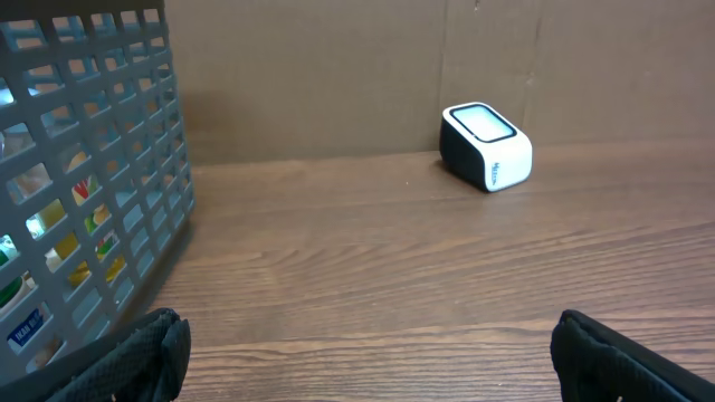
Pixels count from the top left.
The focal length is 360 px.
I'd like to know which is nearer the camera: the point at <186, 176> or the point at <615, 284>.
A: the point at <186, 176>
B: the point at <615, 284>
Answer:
B: the point at <615, 284>
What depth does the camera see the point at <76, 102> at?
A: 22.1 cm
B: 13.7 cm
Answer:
A: 22.1 cm
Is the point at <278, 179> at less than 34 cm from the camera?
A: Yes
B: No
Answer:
B: No
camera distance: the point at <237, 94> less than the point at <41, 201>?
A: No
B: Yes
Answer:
A: No
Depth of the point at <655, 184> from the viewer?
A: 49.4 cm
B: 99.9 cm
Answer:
A: 49.4 cm
